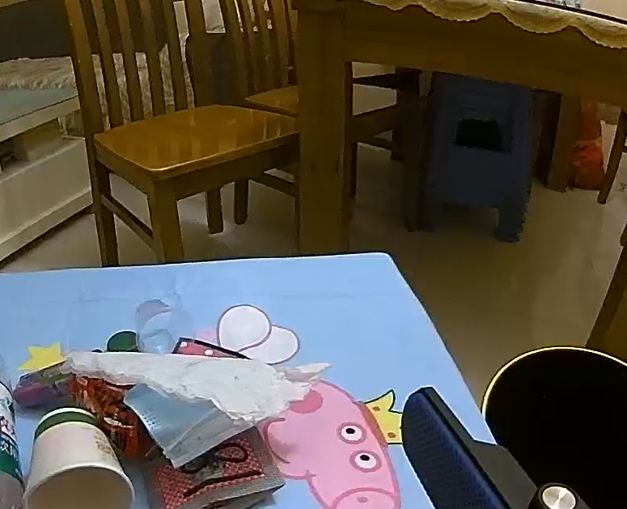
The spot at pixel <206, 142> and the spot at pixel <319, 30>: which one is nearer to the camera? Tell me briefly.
It looks like the spot at pixel <319, 30> is nearer.
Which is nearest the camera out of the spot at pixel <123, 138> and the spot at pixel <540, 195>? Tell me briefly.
The spot at pixel <123, 138> is in front.
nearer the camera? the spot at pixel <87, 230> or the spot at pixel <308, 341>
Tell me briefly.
Going with the spot at pixel <308, 341>.
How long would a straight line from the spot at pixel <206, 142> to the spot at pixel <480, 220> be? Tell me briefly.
It comes to 111.6 centimetres.
